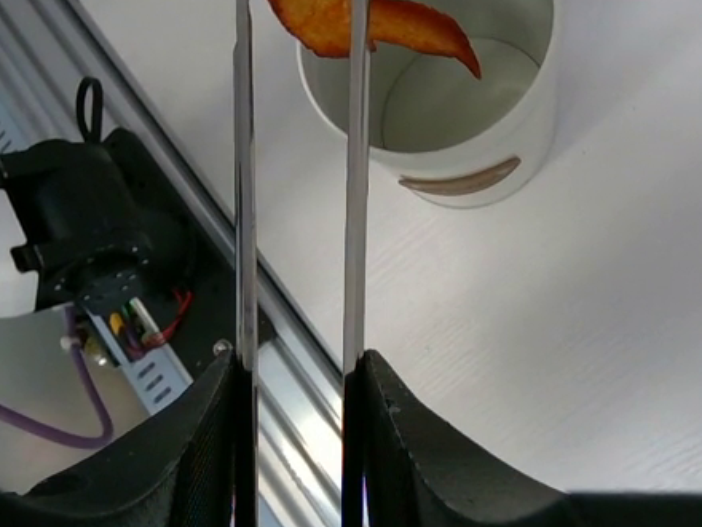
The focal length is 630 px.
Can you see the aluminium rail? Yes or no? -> Yes.
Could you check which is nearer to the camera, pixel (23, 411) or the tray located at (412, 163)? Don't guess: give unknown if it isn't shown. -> unknown
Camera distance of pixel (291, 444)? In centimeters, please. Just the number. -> 42
